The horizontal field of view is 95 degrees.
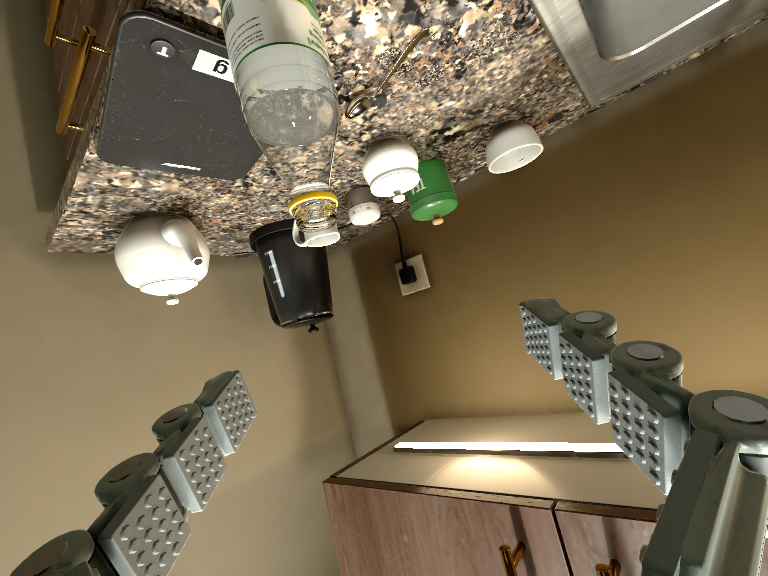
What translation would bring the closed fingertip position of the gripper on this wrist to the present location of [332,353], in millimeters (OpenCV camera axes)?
(-157, 171, 937)

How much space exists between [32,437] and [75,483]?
104 millimetres

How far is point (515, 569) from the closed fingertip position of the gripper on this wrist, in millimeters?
371

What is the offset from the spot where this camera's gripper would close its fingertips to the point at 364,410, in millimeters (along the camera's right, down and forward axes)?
(-56, 322, 868)

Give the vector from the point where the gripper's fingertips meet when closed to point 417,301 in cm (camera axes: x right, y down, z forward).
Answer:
(8.4, 0.4, 73.0)

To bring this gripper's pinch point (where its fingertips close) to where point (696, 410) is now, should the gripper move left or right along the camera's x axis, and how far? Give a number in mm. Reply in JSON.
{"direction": "right", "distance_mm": 62}

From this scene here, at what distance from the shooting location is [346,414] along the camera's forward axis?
105.9cm

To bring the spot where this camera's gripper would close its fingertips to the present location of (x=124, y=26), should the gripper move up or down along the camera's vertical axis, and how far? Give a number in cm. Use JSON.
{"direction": "up", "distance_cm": 22.8}

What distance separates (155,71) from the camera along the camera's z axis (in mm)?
311

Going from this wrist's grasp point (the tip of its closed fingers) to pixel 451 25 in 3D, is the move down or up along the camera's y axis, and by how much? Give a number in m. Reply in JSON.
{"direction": "up", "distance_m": 0.299}

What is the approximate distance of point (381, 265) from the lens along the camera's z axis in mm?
946

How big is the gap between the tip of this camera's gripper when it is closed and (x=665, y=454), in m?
0.094

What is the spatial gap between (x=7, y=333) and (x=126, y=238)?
0.898 feet

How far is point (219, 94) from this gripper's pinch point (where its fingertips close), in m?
0.346

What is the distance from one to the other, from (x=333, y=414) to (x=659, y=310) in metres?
0.816

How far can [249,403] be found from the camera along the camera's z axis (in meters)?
0.147

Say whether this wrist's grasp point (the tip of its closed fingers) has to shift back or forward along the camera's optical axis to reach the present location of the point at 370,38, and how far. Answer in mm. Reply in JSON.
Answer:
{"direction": "forward", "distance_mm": 207}

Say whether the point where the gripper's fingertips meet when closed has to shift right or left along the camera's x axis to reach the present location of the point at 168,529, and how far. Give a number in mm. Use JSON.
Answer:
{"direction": "left", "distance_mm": 56}

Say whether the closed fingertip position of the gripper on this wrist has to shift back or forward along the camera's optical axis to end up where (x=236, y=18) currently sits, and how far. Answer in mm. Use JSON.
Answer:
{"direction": "forward", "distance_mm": 67}

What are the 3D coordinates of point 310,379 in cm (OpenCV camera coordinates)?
(-20.8, 25.9, 100.0)
